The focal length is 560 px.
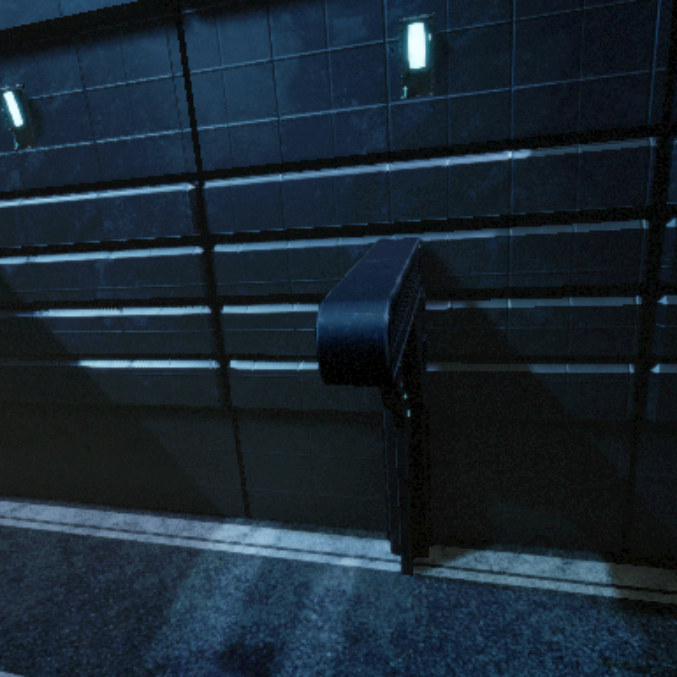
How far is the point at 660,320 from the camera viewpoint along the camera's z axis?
295 inches

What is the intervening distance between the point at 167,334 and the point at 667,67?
7.56 m

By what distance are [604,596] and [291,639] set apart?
4323mm

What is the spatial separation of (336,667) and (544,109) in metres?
7.37

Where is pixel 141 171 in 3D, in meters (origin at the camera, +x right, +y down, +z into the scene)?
(-3.05, -2.56, 8.40)

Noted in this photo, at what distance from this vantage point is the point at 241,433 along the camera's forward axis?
9.51 metres

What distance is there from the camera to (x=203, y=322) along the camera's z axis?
8.76m

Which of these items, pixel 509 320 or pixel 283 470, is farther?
pixel 283 470

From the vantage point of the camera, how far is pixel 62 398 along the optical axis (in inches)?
386

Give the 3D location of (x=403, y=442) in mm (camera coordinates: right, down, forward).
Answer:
(863, 1442, 7900)

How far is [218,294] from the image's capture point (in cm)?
857

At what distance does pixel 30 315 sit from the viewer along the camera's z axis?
942 cm

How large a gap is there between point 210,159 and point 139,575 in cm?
662

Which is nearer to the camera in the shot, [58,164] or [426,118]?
[426,118]

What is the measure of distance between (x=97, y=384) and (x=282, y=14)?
6523 mm

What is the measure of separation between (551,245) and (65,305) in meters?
7.73

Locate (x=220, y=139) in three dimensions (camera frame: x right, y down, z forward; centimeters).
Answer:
(-173, -287, 802)

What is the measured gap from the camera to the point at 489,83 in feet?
23.5

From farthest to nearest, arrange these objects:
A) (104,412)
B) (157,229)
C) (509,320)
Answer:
1. (104,412)
2. (157,229)
3. (509,320)

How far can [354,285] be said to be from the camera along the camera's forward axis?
16.8ft

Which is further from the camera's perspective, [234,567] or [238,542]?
[238,542]

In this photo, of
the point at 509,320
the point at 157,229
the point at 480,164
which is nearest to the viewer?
the point at 480,164

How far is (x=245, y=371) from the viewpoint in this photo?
29.1 ft
